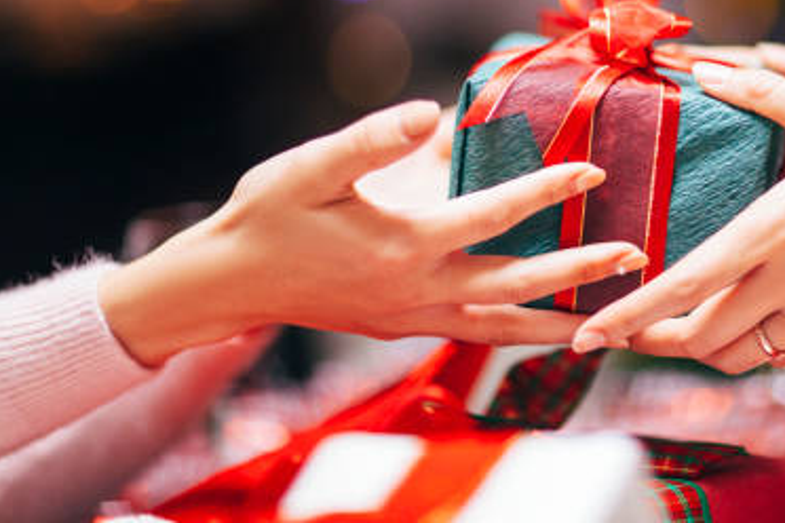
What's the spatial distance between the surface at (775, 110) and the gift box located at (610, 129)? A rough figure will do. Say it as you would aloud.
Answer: two inches
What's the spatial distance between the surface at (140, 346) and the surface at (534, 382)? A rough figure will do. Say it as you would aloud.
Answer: five inches
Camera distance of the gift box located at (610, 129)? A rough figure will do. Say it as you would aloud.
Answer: nineteen inches
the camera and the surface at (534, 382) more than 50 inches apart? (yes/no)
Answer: no
